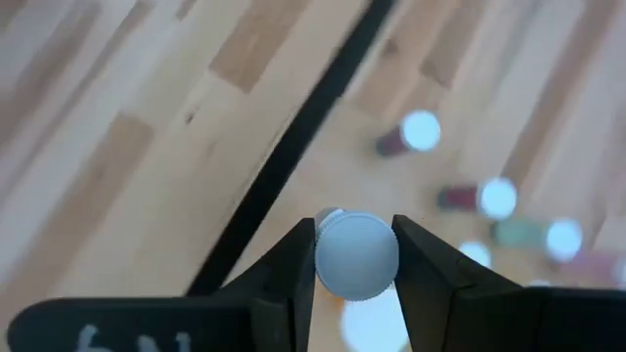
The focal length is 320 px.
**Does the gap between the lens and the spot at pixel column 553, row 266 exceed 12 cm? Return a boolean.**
True

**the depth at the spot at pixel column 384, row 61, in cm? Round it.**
32 cm

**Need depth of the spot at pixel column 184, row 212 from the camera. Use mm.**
291 mm

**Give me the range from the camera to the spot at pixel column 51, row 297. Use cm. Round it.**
27 cm

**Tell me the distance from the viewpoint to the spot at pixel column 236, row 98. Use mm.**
305 mm

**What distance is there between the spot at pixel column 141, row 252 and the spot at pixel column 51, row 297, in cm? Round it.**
8 cm

